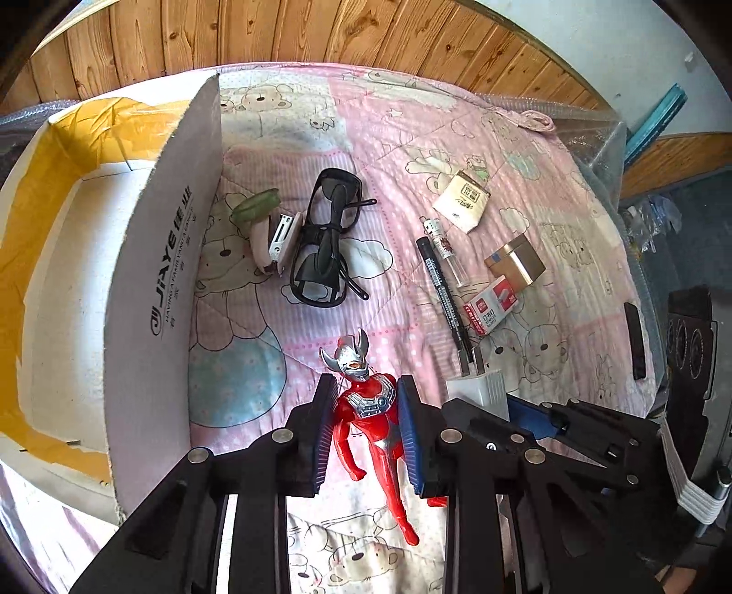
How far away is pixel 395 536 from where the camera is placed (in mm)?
192

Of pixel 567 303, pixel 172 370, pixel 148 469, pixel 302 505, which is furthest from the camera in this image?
pixel 567 303

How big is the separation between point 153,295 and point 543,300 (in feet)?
1.356

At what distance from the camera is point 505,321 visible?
294 mm

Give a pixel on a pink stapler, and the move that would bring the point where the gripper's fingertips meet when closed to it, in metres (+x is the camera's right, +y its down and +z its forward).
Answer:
(275,242), offset (-0.077, -0.092, 0.097)

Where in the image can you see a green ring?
(256,205)

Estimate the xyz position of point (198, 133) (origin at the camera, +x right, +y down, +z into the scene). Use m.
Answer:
(-0.125, -0.131, 0.152)

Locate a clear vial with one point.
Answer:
[444, 249]

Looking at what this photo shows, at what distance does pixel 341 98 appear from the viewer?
341 millimetres

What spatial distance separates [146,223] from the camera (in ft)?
0.362

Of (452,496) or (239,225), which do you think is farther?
(239,225)

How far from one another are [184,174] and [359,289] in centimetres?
17.4

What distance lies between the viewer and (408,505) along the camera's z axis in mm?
204

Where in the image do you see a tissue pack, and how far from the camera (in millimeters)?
[462, 201], 298 millimeters

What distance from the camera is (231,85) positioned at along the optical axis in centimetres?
29.3

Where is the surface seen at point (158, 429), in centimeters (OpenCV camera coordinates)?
(-13.0, 7.6, 13.0)

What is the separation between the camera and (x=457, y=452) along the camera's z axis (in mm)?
70

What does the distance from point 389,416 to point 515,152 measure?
0.565m

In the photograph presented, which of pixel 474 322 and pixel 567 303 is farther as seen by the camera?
pixel 567 303

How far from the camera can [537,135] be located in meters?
0.501

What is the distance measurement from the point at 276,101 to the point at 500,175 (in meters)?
0.366

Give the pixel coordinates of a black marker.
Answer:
(444, 292)

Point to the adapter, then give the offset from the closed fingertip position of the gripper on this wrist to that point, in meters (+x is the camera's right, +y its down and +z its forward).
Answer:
(481, 389), offset (0.059, 0.006, 0.000)
